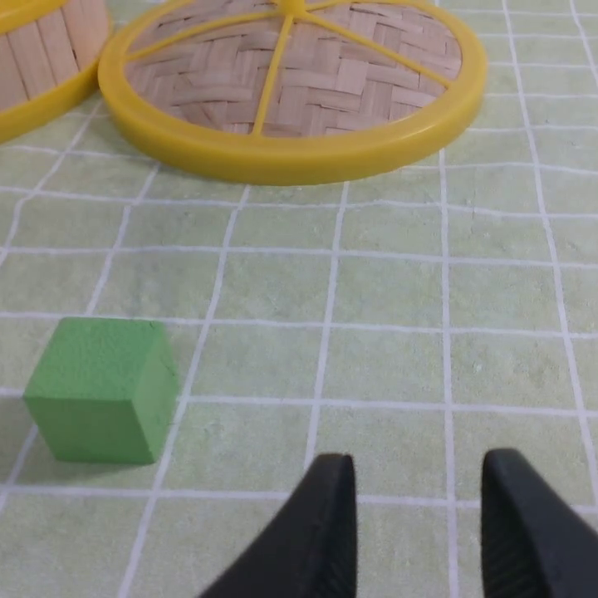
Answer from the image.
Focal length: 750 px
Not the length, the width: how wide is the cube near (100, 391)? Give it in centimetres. Somewhere near 5.1 cm.
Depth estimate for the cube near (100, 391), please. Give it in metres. Looks like 0.231 m.
